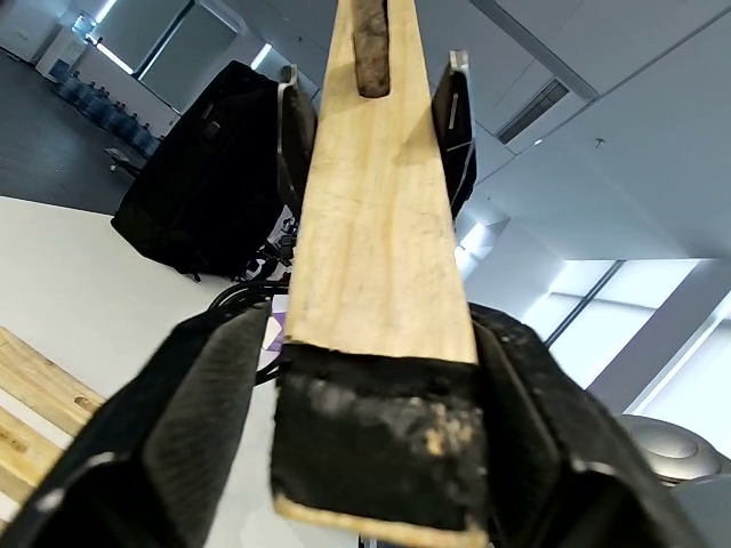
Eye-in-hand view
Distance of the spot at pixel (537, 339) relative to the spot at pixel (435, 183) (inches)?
2.0 in
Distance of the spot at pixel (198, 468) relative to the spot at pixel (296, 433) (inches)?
0.7 in
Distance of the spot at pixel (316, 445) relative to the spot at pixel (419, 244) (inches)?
2.1 in
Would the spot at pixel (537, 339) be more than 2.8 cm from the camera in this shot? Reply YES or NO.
YES
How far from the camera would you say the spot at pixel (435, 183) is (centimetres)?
9.6 cm
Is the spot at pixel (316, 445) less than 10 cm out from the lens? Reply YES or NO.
YES
